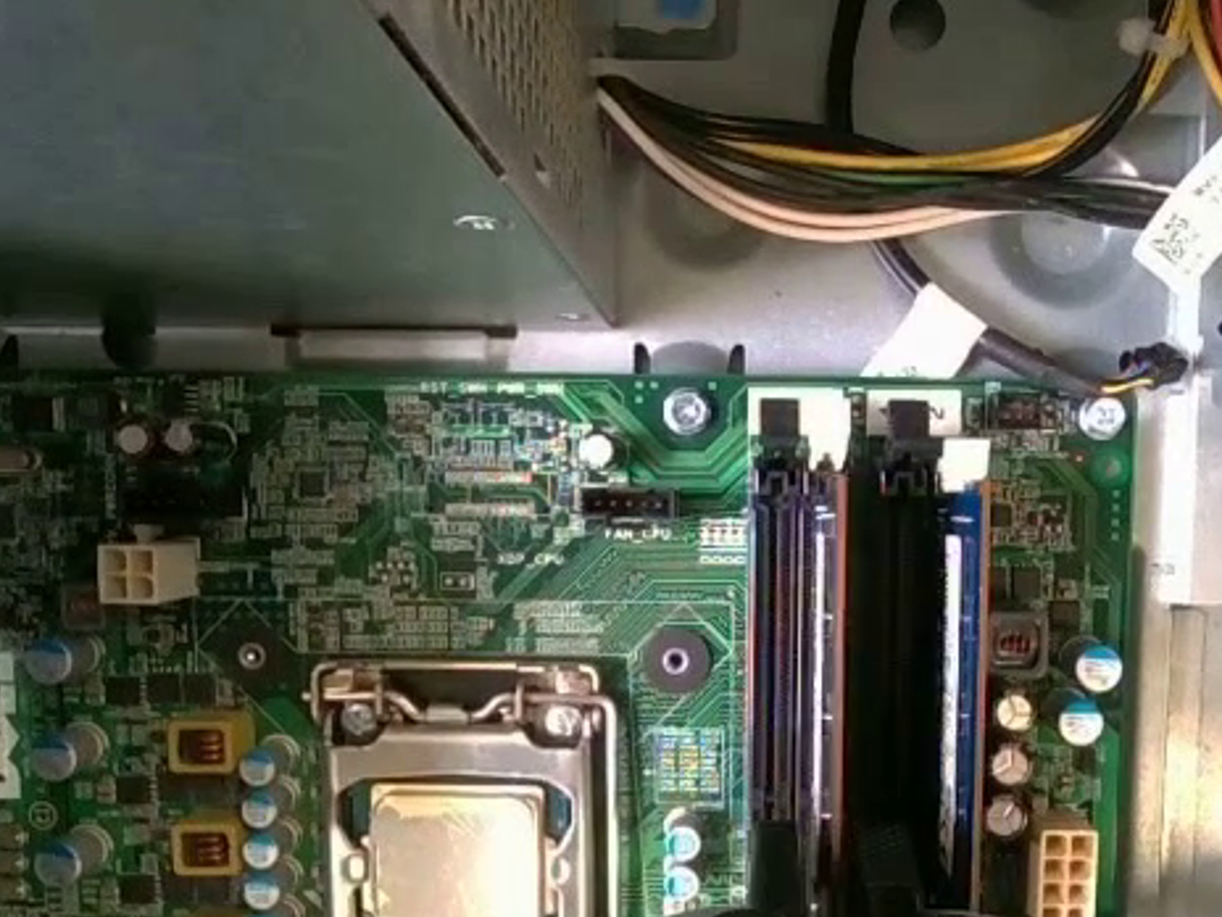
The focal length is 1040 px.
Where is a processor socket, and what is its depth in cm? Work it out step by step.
Location: (470, 770)
Edges: (329, 843), (612, 824)
Size in the image = sqrt((612 - 329)^2 + (843 - 824)^2) = 284 px
True size ≈ 5.0 cm
Distance from the camera = focal length * true size / size in the image = 1040 * 5.0 / 284 = 18.3 cm
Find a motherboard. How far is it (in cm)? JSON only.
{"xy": [330, 683], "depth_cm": 17.9}
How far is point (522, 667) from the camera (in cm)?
17.9
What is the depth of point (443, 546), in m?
0.181
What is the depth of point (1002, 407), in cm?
17.7
